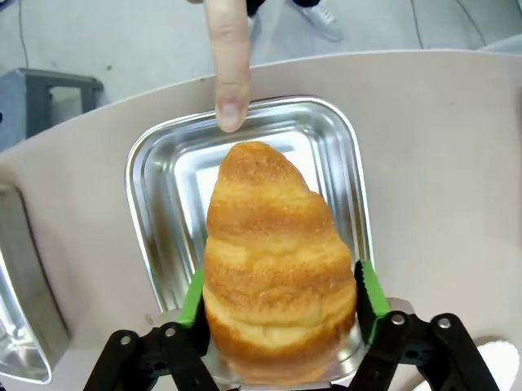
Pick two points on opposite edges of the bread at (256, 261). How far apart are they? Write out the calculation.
Real size ~ 5.6 cm
Opposite edges: (204, 260), (350, 263)
Size in the image = sqrt((350 - 204)**2 + (263 - 260)**2) = 146 px
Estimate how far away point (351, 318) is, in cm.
10.9
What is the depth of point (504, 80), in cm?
19.5
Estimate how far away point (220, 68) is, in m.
0.13
